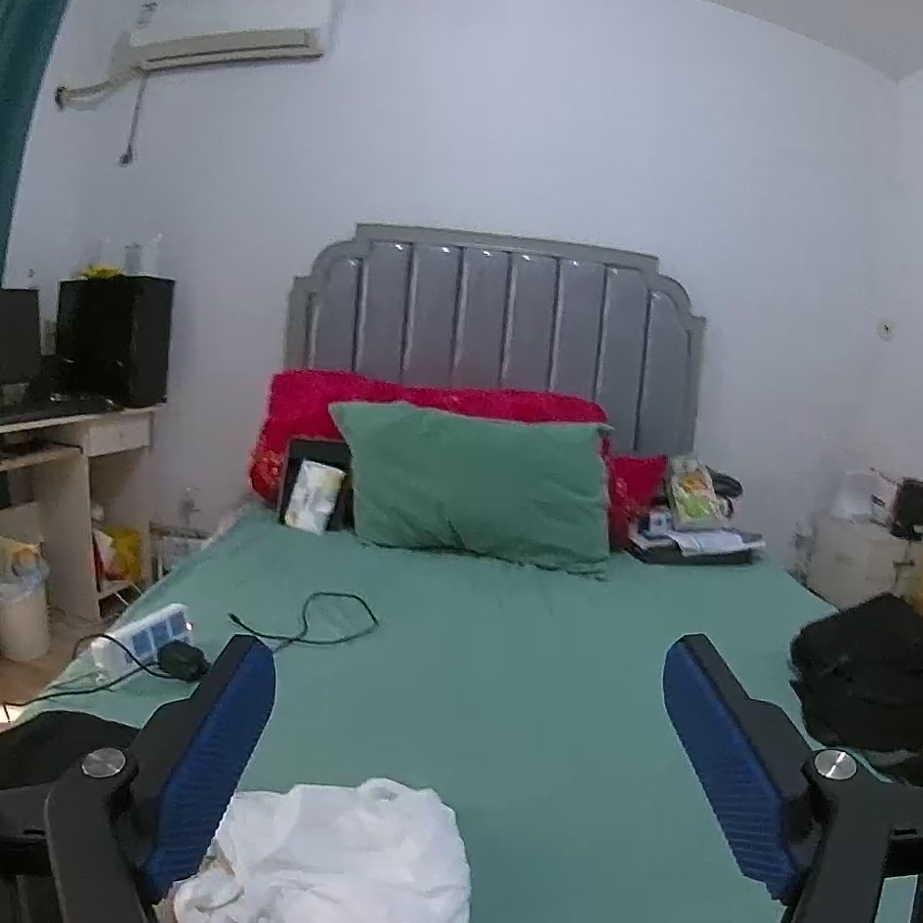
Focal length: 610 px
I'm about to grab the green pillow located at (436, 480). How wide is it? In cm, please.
31.7 cm
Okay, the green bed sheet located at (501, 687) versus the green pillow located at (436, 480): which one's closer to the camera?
the green bed sheet
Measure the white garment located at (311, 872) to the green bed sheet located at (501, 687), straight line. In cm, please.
47.6 cm
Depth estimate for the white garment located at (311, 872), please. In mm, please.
421 mm
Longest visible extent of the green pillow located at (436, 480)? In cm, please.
61.8 cm
